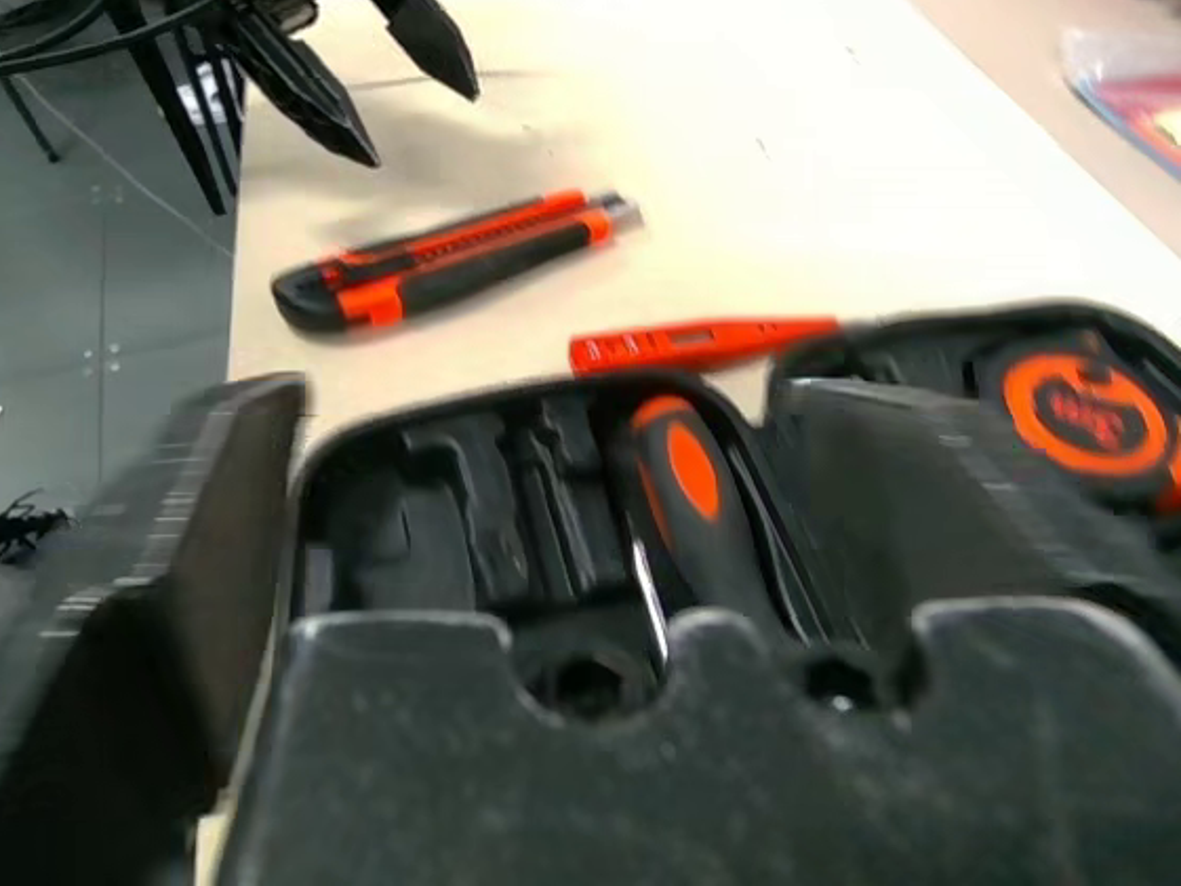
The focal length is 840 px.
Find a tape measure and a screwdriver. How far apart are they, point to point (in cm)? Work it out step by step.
Tape measure: pixel (1081, 407), depth: about 25.4 cm
Screwdriver: pixel (691, 491), depth: about 23.9 cm
Difference in the image plane: about 12.6 cm
Depth difference = 25.4 - 23.9 = 1.5 cm
Total distance = sqrt(difference in the image plane^2 + depth difference^2) = sqrt(12.6^2 + 1.5^2) = 12.7 cm
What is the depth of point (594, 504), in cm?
25.4
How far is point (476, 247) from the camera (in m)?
0.34
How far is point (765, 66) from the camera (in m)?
0.44
